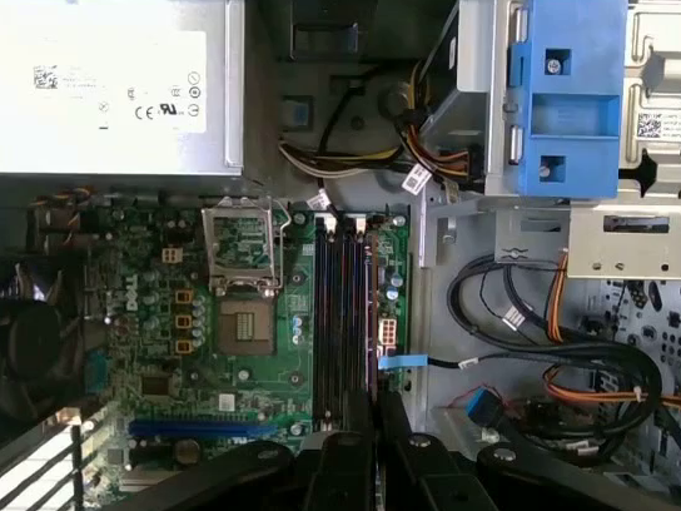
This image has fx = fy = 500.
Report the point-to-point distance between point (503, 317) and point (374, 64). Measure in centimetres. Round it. 21 cm
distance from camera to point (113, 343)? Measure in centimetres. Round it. 36 cm
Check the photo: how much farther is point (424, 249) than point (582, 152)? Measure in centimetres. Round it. 16 cm
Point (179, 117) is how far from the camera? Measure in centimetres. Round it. 21 cm
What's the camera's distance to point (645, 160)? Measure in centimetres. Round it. 21 cm
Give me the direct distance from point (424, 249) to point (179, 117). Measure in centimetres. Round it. 21 cm
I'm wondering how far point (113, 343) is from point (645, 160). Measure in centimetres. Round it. 35 cm
